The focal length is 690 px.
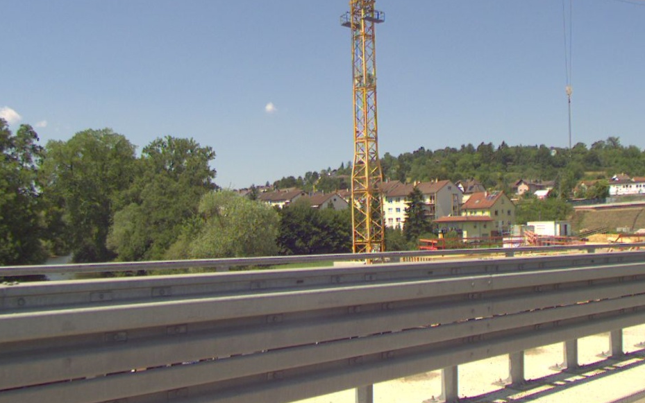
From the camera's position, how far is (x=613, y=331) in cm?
766

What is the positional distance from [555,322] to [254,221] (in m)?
72.2

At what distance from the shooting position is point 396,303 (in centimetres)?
473

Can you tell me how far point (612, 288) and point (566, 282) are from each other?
29.1 inches

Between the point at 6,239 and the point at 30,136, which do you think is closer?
the point at 6,239

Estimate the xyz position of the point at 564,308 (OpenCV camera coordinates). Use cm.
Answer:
(212, 91, 617)

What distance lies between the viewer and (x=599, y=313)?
22.3 ft

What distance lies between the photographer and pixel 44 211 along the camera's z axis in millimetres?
69183

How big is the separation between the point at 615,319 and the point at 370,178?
5672cm

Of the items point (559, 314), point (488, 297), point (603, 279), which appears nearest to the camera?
point (488, 297)

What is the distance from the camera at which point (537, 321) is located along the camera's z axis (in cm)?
601

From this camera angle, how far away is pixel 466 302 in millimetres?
5168

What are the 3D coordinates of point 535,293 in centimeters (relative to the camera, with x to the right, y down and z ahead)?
(178, 75, 586)

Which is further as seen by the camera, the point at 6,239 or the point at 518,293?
the point at 6,239

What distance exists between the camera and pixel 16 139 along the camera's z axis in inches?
2839

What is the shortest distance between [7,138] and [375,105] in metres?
35.9

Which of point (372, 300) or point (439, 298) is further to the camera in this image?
point (439, 298)

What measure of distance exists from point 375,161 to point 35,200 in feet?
109

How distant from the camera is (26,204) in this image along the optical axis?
64.4 m

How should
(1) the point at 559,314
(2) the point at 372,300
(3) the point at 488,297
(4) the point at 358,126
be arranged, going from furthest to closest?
(4) the point at 358,126 > (1) the point at 559,314 > (3) the point at 488,297 > (2) the point at 372,300

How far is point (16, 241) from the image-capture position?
63104 mm

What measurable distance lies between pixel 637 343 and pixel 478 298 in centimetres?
390

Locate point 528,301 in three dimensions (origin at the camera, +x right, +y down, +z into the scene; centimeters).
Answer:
(170, 80, 578)
